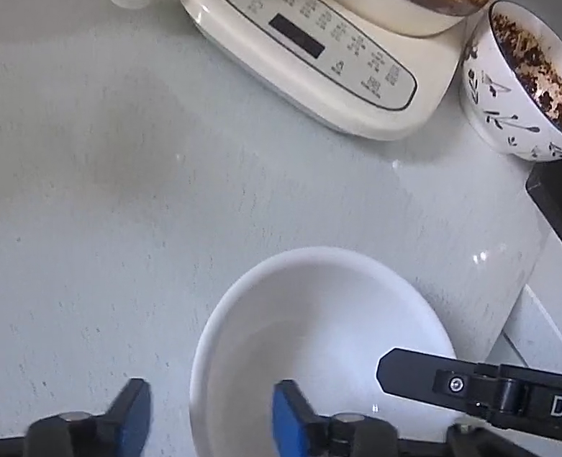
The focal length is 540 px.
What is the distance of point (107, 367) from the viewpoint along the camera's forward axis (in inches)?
7.78

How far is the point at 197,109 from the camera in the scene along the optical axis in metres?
0.263

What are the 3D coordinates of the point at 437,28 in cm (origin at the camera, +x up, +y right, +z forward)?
(12.4, 9.9, 31.1)

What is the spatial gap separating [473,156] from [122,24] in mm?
240

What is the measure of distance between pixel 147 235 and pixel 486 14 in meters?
0.265

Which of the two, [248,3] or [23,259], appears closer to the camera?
[23,259]

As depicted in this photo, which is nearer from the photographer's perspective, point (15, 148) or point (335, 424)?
point (335, 424)

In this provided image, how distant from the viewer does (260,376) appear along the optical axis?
20.1 cm

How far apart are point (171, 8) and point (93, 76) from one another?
70 millimetres

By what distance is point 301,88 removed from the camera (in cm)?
25.8

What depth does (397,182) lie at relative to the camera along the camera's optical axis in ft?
1.014

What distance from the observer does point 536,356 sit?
353 mm

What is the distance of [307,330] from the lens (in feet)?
0.694

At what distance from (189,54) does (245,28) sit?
0.039 metres

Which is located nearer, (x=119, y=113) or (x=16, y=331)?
(x=16, y=331)

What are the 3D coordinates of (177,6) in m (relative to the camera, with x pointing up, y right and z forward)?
(0.127, -0.056, 0.286)

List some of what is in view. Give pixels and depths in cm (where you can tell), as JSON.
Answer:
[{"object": "patterned bowl", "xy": [531, 89]}, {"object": "empty white bowl", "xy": [322, 320], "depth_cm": 21.3}]

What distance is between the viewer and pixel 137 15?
0.889ft
